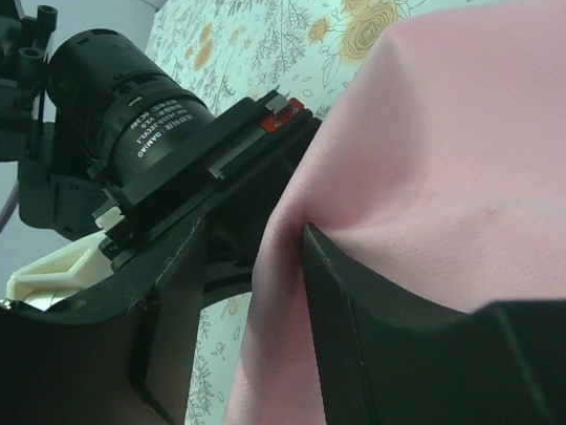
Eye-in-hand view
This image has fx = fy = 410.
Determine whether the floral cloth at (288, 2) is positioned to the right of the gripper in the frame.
Yes.
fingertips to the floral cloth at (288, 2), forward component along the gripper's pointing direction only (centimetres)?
Approximately 26.9cm.
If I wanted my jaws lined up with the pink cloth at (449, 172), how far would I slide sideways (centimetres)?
7.4cm right.
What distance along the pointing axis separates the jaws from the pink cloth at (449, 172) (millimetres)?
Approximately 18mm.
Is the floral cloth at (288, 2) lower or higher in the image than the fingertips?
Higher.
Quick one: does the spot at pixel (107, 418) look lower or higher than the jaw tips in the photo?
Lower.
